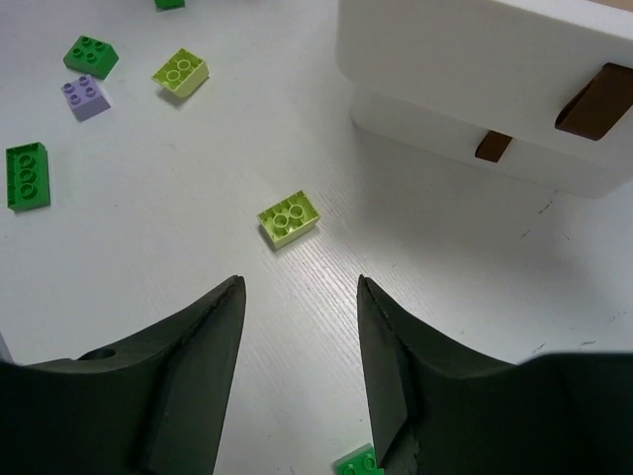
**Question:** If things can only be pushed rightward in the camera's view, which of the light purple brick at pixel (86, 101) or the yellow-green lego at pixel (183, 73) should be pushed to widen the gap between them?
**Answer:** the yellow-green lego

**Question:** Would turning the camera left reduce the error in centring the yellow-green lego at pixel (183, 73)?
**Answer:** yes

